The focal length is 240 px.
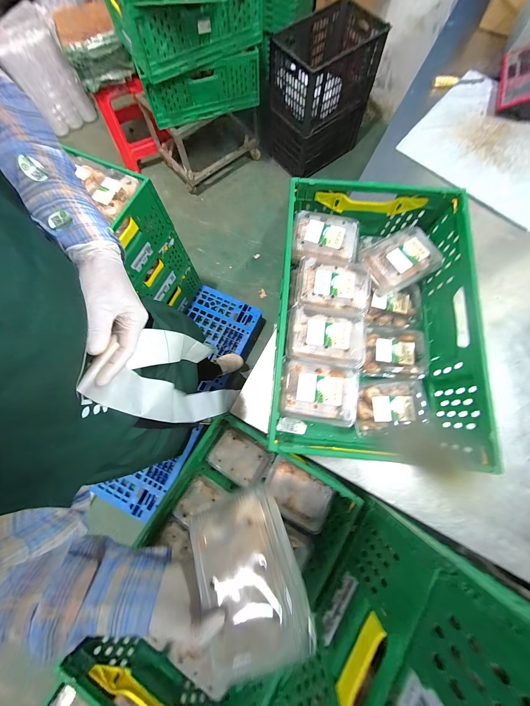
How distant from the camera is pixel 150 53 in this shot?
3.489ft

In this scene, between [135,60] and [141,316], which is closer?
[141,316]

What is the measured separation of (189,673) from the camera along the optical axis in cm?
59.0

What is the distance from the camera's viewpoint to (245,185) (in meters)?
1.861

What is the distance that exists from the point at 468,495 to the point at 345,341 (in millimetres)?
499

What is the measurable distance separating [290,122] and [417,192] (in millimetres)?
1558

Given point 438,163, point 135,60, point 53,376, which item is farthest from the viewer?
point 135,60

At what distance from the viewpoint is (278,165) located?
6.065ft

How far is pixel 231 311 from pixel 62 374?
3.979ft

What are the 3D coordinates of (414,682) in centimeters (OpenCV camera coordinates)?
(17.4, 38.2, 27.0)

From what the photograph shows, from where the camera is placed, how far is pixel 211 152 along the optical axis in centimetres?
201.8

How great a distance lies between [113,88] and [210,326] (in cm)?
147.5

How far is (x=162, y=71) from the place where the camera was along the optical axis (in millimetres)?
1134

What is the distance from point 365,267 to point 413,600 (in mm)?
613

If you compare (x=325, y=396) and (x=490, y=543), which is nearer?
(x=325, y=396)

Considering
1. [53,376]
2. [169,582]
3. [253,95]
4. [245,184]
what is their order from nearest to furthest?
[53,376], [169,582], [253,95], [245,184]

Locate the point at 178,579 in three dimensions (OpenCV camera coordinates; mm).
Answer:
(-116, 303, 314)

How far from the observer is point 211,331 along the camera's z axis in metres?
1.387

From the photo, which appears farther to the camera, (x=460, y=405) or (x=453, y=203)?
(x=453, y=203)

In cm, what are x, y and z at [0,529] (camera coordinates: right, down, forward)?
(-18.7, 12.5, 16.8)

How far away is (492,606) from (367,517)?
11.24 inches

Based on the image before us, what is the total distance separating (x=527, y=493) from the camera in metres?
0.571

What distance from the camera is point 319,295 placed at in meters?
0.552
